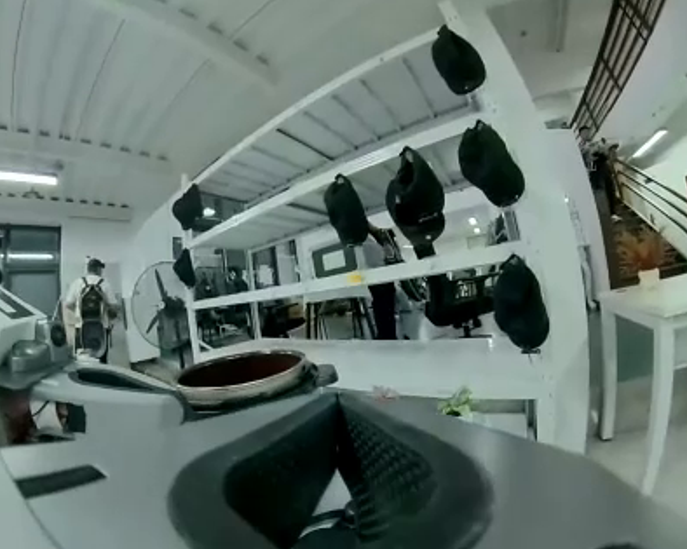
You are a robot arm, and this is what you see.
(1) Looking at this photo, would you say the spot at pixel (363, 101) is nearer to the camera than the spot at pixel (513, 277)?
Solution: no
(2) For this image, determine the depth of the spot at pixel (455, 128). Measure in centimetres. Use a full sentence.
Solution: The spot at pixel (455, 128) lies at roughly 74.9 cm from the camera.
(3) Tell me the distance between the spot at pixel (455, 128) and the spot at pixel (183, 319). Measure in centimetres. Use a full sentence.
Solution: The spot at pixel (455, 128) and the spot at pixel (183, 319) are 257.5 cm apart.
